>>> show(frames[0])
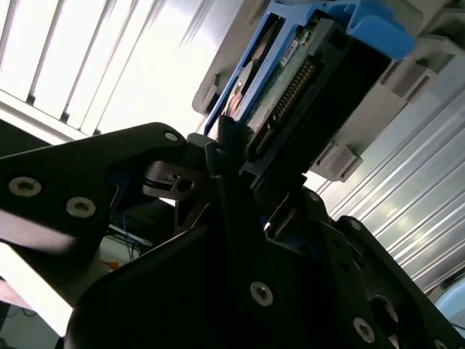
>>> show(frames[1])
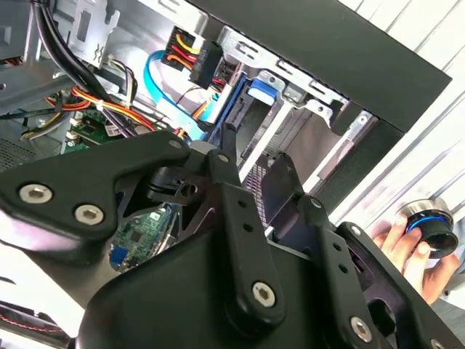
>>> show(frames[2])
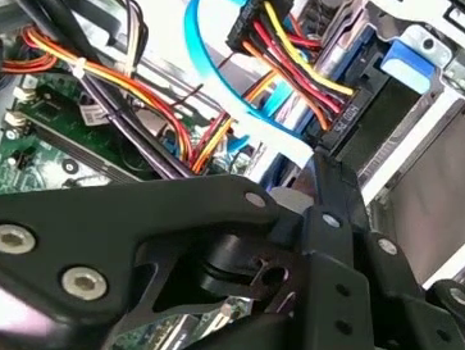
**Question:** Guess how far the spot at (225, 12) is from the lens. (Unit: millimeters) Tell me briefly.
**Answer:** Around 321 millimeters.

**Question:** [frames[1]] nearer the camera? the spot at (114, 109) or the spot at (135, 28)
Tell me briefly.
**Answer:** the spot at (114, 109)

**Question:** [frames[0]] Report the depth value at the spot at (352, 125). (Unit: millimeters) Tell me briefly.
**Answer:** Somewhere near 347 millimeters.

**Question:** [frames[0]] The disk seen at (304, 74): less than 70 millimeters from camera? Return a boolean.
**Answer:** false

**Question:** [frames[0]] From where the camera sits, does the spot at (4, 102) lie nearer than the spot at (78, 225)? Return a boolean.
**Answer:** false

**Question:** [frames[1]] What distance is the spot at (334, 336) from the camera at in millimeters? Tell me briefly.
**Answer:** 66 millimeters.

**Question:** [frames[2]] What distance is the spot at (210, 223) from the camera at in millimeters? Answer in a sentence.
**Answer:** I'd estimate 102 millimeters.

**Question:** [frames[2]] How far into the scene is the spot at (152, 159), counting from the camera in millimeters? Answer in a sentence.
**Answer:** It's roughly 286 millimeters from the lens.

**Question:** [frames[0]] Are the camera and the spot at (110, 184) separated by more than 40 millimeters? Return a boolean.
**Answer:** true

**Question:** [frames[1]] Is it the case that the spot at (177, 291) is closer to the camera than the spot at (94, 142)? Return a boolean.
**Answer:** true

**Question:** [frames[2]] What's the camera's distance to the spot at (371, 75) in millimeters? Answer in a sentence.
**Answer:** Its depth is about 170 millimeters.

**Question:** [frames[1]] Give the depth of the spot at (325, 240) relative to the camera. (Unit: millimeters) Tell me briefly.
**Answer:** Depth: 95 millimeters.

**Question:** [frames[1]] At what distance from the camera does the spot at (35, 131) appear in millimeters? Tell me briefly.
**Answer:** Estimated at 347 millimeters.

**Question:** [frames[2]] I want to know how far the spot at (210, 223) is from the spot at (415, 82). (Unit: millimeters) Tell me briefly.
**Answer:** 95 millimeters

